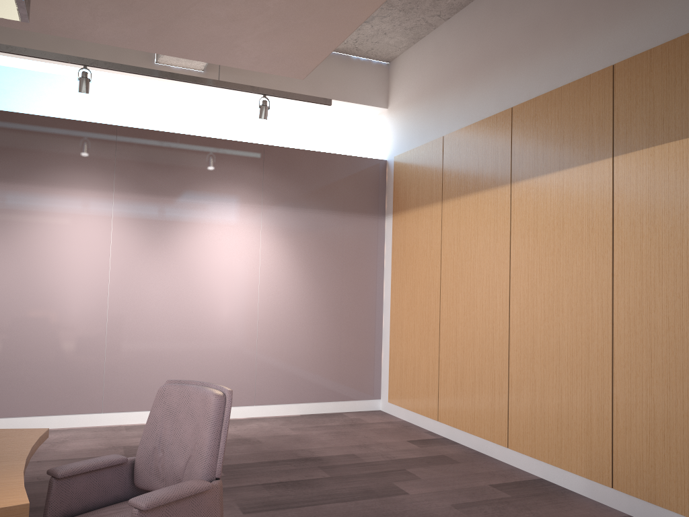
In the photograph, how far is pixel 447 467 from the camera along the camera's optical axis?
4846mm

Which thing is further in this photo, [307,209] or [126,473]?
[307,209]

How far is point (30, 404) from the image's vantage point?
570 cm

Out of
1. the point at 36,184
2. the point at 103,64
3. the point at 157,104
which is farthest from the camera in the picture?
the point at 157,104

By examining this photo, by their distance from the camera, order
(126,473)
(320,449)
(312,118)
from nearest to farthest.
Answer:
1. (126,473)
2. (320,449)
3. (312,118)

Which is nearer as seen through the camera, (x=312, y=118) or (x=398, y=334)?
(x=398, y=334)

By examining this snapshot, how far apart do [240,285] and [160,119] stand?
2041 mm

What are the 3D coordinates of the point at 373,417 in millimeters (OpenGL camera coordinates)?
(324, -1795, -6758)

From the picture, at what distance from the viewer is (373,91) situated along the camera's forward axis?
7321mm

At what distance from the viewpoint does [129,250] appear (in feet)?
20.1

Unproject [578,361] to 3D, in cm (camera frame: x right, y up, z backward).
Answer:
(170, -75, -434)

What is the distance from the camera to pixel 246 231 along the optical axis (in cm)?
661

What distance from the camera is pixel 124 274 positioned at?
240 inches

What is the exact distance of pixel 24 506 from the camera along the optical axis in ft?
5.67

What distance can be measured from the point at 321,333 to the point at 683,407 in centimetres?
405

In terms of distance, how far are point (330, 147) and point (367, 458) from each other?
12.8 ft

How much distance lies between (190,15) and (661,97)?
120 inches

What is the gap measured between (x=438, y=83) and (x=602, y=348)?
11.1 ft

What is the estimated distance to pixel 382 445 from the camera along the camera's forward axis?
18.1ft

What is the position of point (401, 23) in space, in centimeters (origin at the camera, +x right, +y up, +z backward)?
(60, 249, -634)

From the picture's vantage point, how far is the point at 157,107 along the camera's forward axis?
260 inches

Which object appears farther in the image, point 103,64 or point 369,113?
point 369,113

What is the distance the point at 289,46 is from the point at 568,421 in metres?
3.37
